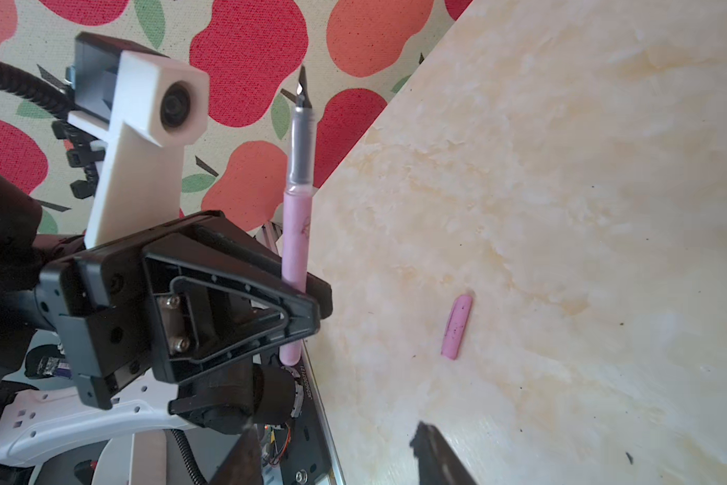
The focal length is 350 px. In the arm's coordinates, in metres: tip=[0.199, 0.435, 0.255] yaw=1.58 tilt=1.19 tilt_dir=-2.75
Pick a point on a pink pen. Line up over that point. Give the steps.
Pink pen: at (299, 192)
Where the gripper would land: (566, 466)
Error right in the image ≈ -0.010 m
Error up in the image ≈ 0.083 m
Image right, in the arm's axes = (cos(yaw), sin(yaw)) = (cos(1.58), sin(1.58)) = (-0.009, 1.000)
Image up, in the arm's axes = (-sin(yaw), cos(yaw)) = (-1.000, -0.009)
Move = error right × image right + error up × image up = -0.010 × (-0.009, 1.000) + 0.083 × (-1.000, -0.009) = (-0.083, -0.011) m
New position = tip + move = (0.199, 0.435) + (-0.083, -0.011) = (0.116, 0.424) m
Length of the move = √((-0.083)² + (-0.011)²) = 0.084 m
Lined up before the move (within 0.02 m)? 0.084 ≥ 0.02, so no
